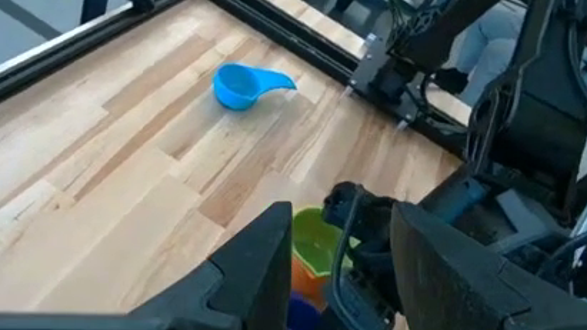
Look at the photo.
Work out how far the spot at pixel (484, 50) is from the camera's viewpoint. A rough figure will do. Roughly 2.21 m.
Estimate the real-world distance between the spot at pixel (314, 46) and the spot at pixel (484, 50). A rough figure will do. Roughly 1.70 m.
Quick one: the spot at pixel (196, 6) or the spot at pixel (24, 246), which is farther out from the camera? The spot at pixel (196, 6).
I'm checking: the spot at pixel (43, 159) further than 0.19 m from the camera? True or false? True.
how far away is the spot at pixel (526, 300) from the camera in this shot
A rough figure will do. Roughly 0.06 m.
I'd like the distance from the camera to the spot at pixel (492, 157). A rough figure will do. Roughly 0.32 m.
Estimate, in the real 3D scene, the distance from the spot at pixel (492, 157) to the spot at pixel (526, 300). A rough figure will do. Roughly 0.28 m.
Give me the range from the camera to the spot at pixel (314, 46). A rough figure will do. Roughly 0.81 m.
